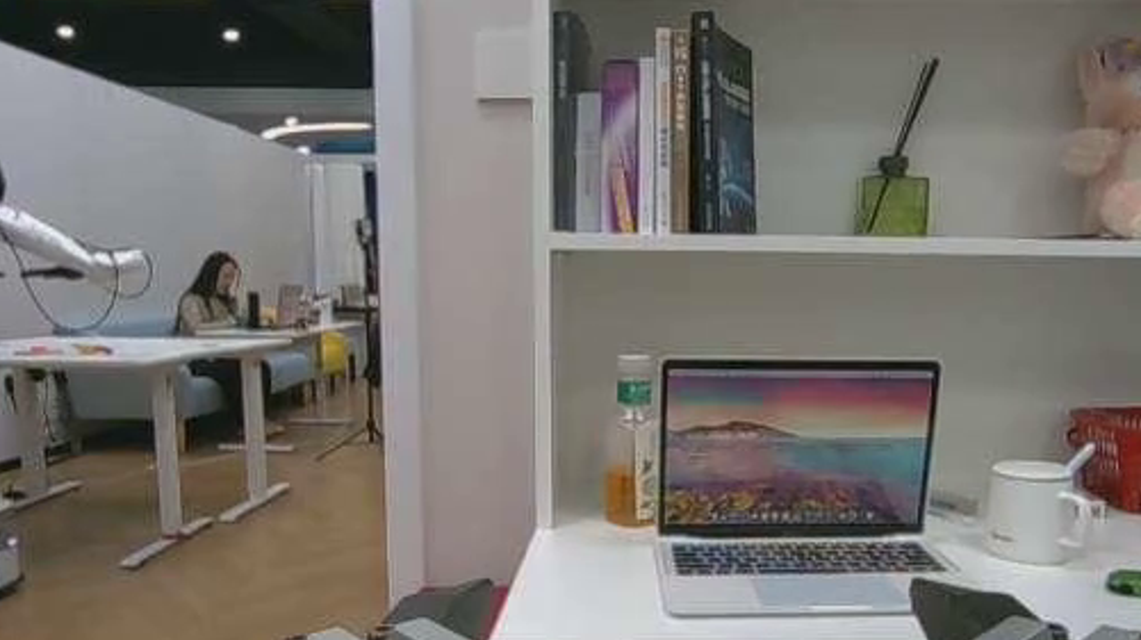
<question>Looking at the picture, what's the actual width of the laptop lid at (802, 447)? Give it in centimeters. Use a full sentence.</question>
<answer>The breadth of the laptop lid at (802, 447) is about 18.9 cm.</answer>
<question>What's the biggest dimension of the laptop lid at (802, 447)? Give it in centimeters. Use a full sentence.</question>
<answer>Measured along its longest side, the laptop lid at (802, 447) is about 28.2 cm.</answer>
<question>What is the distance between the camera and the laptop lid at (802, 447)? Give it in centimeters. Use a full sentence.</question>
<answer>The laptop lid at (802, 447) appears at a camera distance of 93.3 cm.</answer>
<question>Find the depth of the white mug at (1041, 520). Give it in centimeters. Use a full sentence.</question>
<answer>The camera is separated from the white mug at (1041, 520) by 90.3 cm.</answer>
